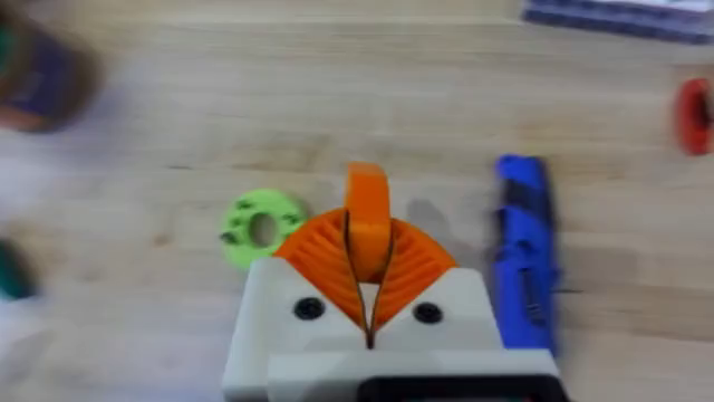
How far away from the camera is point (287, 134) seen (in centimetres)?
45.6

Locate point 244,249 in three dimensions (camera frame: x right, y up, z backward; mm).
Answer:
(-119, -55, -414)

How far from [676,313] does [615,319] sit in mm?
53

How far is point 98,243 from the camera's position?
0.458 metres

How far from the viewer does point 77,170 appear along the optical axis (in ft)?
1.572

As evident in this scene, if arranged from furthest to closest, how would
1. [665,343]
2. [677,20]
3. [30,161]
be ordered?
[30,161] > [677,20] > [665,343]

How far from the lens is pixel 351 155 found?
44.2 centimetres

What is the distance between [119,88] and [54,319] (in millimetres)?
274

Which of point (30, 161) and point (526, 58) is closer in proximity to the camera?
point (526, 58)

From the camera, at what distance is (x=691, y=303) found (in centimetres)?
36.8

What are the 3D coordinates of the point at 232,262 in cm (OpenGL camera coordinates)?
(-13.8, -7.2, -43.4)

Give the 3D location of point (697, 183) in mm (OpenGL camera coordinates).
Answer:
(324, 11, -392)

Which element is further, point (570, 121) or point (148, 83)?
point (148, 83)

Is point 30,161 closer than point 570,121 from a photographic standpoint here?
No

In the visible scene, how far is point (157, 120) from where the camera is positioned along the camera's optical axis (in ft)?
1.572

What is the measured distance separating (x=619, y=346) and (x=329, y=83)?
1.277ft

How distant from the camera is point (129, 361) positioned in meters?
0.428

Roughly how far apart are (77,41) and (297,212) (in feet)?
1.235

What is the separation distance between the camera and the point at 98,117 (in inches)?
19.26

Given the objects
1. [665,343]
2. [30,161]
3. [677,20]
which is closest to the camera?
[665,343]

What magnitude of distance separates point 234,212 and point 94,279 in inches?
7.21

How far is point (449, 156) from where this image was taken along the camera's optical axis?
42.8cm

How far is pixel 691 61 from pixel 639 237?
0.197m
